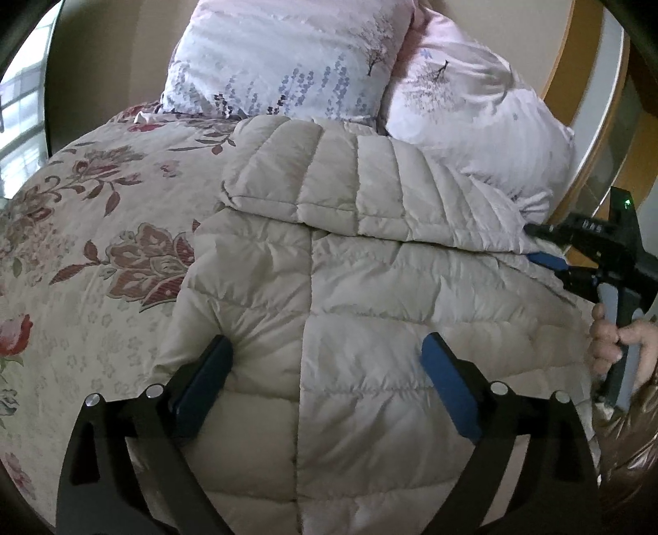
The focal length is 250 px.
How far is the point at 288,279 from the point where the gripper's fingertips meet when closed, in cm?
3.6

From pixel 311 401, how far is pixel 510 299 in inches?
7.48

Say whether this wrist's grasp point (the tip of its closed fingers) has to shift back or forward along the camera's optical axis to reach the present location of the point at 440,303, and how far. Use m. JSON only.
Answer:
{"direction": "forward", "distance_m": 0.027}

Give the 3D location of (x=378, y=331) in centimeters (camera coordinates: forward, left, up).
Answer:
(12.3, -2.6, -3.2)

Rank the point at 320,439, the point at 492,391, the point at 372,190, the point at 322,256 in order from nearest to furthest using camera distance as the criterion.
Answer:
the point at 492,391 < the point at 320,439 < the point at 322,256 < the point at 372,190

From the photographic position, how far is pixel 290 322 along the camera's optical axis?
0.385 feet

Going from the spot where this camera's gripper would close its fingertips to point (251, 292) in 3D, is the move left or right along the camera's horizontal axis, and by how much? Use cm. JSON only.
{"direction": "left", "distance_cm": 3.8}

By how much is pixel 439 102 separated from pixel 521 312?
36.6cm

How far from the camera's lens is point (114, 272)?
0.389 ft

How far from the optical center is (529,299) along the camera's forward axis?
203 millimetres

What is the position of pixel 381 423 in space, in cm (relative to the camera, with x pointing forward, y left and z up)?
(9.0, -2.2, -6.5)

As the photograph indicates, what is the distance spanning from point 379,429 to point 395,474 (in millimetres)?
23

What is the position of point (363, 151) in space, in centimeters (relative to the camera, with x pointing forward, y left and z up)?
(23.1, -3.5, 11.5)

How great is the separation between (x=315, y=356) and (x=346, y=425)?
3.3 cm

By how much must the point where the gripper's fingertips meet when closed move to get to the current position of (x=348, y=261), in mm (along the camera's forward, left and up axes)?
(31, -14, 39)

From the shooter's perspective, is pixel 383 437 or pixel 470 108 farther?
pixel 470 108

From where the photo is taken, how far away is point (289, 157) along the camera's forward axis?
0.187 metres

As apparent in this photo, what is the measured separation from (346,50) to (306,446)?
17.99 inches

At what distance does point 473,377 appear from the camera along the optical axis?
0.236 ft

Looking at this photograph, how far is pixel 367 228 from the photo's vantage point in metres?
0.178

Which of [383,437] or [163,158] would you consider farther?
[163,158]

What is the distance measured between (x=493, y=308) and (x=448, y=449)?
0.122 meters

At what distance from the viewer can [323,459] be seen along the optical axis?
78 millimetres

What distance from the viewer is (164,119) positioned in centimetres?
30.1

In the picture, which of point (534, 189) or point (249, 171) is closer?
point (249, 171)

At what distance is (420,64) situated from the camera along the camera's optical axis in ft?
1.051

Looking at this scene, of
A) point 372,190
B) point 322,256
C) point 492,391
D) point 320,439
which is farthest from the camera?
point 372,190
